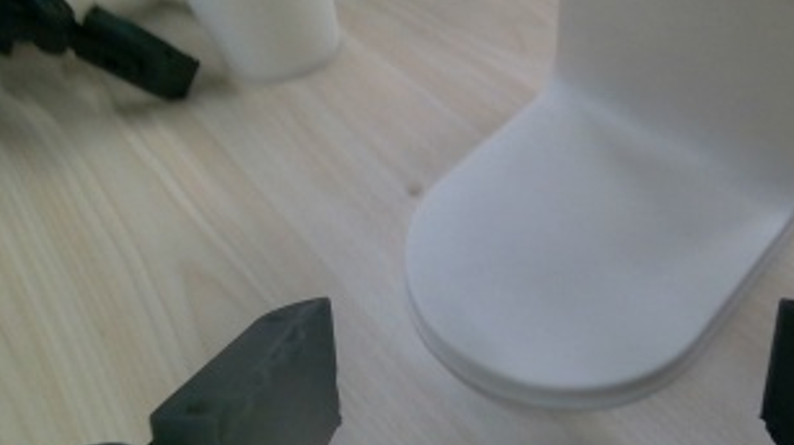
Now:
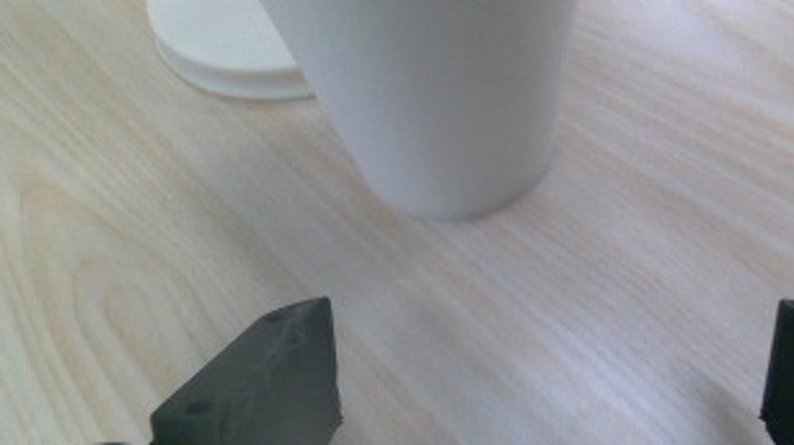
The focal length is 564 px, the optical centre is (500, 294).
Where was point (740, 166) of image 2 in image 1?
out of view
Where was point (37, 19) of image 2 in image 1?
[283, 237]
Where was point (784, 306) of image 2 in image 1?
on the gripper
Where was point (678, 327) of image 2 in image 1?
out of view
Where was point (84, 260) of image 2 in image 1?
out of view
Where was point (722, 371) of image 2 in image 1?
out of view
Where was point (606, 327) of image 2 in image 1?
out of view
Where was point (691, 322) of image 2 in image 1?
out of view
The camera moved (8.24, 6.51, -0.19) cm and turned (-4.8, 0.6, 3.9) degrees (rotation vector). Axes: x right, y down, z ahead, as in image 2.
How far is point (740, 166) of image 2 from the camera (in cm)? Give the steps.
Same point in image 1: out of view, so can't triangulate
Estimated depth ~ 14.6 cm
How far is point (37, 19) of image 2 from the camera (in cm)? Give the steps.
Same point in image 1: (283, 237)
Lens distortion: small
Without the rotation = (283, 237) rotated by (4.8, -0.6, -3.9) degrees = (269, 204)
Disparity in x = 269 - 37 = 232 px
Pixels from centre = 269 - 500 = -231 px
Depth = (focal length * move right - pixels from centre * move ahead) / disparity = (564 * 8.24 - (-231) * (-0.19)) / 232 = (4647.36 - 43.89) / 232 = 4603.47 / 232 = 19.8 cm
